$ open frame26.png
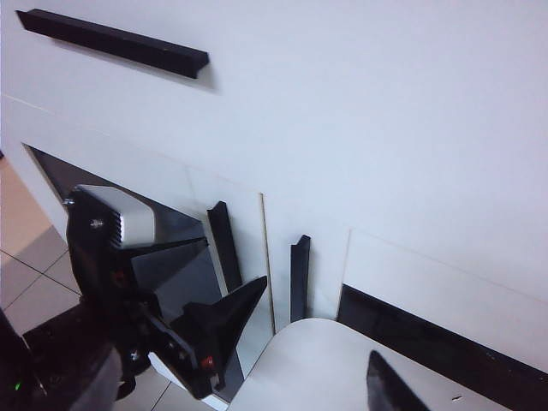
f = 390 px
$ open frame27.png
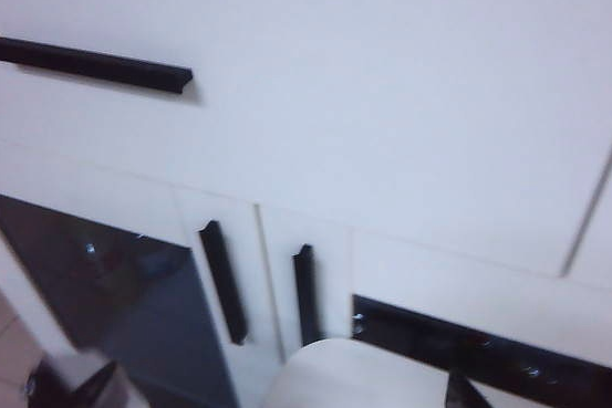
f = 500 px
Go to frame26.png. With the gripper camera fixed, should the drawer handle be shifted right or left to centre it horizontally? right
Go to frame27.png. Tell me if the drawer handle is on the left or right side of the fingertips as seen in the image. left
